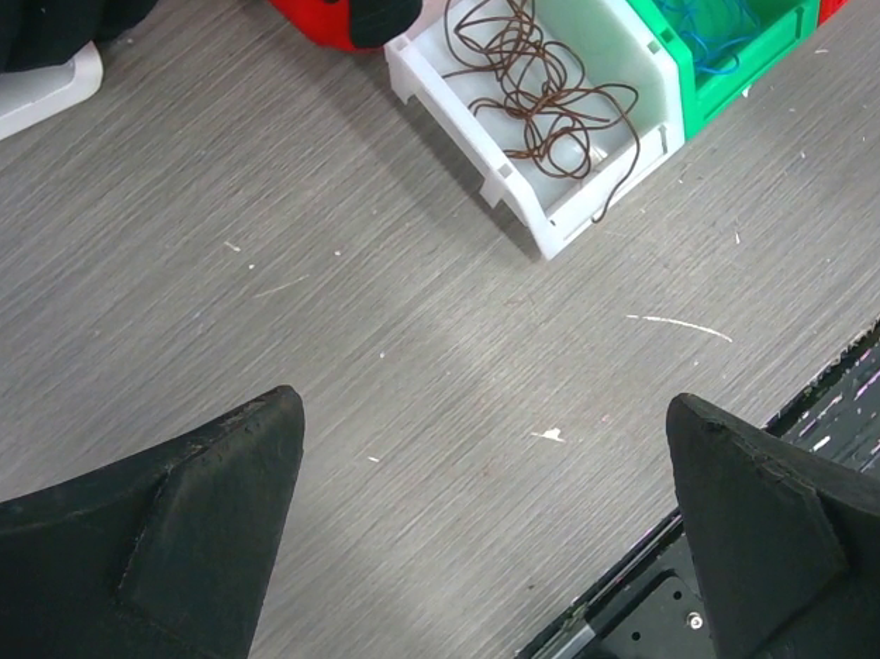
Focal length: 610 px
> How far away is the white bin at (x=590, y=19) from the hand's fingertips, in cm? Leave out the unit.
29.9
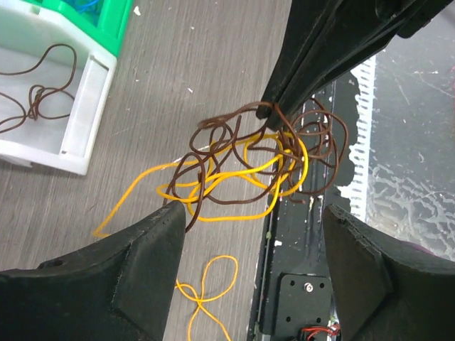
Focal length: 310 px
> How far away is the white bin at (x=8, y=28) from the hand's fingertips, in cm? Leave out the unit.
27.8
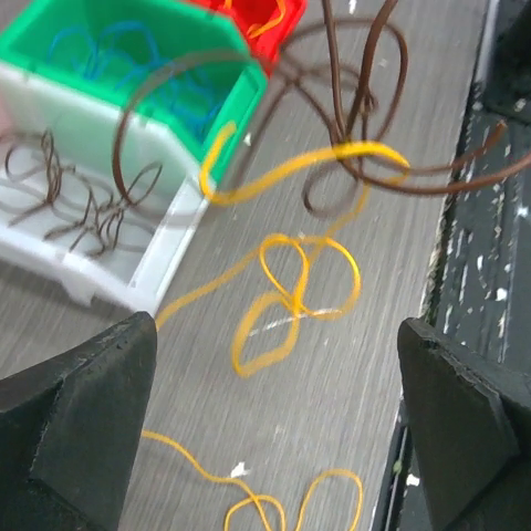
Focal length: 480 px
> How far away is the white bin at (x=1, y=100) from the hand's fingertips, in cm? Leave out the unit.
32.1
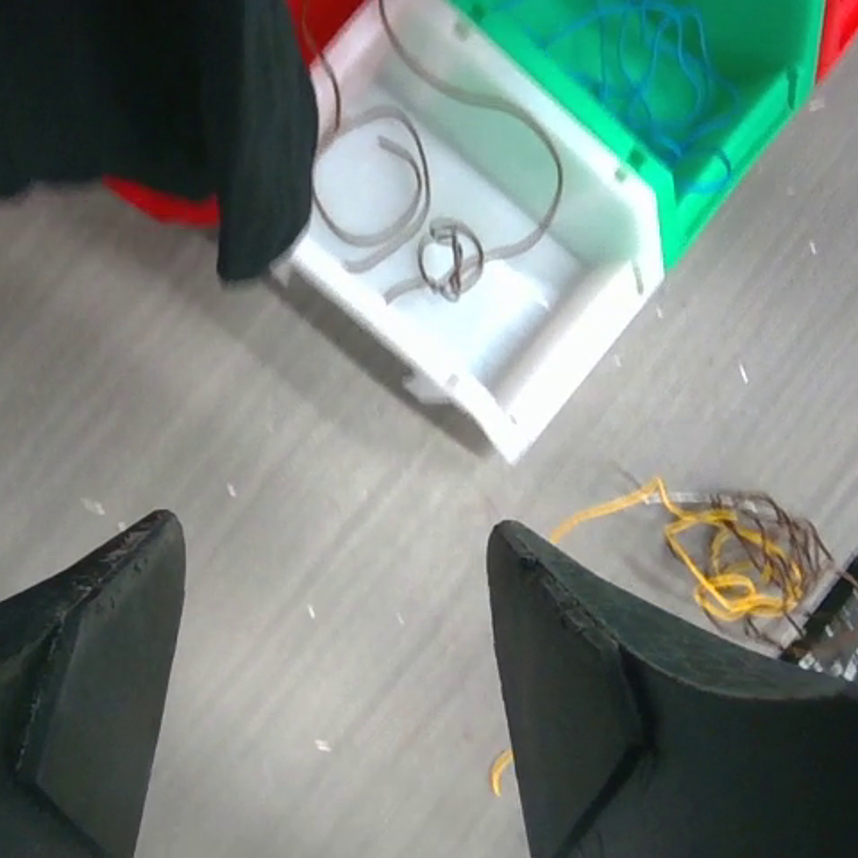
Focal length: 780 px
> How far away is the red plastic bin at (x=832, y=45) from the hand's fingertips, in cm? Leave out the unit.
37.9
